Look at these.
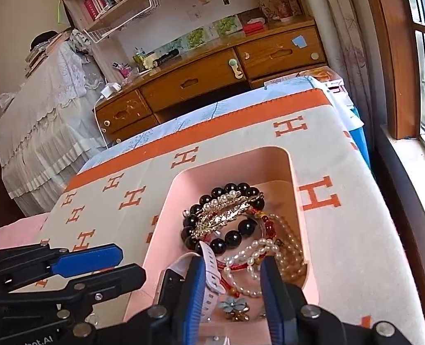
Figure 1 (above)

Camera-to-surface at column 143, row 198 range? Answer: 36.9 centimetres.
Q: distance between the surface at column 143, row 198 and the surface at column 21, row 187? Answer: 207.6 centimetres.
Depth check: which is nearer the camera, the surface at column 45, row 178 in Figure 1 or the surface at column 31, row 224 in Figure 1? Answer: The surface at column 31, row 224 in Figure 1.
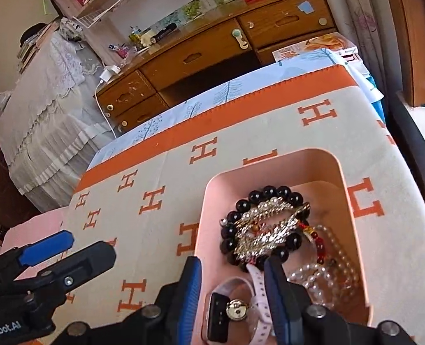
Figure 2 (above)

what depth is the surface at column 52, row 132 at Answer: 132.2 centimetres.
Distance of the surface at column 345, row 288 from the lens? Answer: 15.0 centimetres.
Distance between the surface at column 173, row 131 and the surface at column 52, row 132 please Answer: 125.5 centimetres.
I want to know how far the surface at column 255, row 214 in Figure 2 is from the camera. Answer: 23.1 centimetres.
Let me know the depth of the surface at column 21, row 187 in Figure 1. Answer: 172.7 centimetres.
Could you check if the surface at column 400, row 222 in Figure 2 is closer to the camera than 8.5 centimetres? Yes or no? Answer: No.
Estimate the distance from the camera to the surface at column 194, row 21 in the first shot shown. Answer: 134.4 centimetres.
